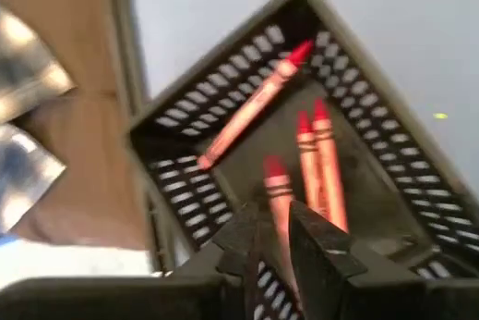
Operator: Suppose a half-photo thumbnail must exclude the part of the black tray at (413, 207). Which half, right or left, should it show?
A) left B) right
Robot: A
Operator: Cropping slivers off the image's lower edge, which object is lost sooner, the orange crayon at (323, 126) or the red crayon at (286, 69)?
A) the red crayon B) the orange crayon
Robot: B
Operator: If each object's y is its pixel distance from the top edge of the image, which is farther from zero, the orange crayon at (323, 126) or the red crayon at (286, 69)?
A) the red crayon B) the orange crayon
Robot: B
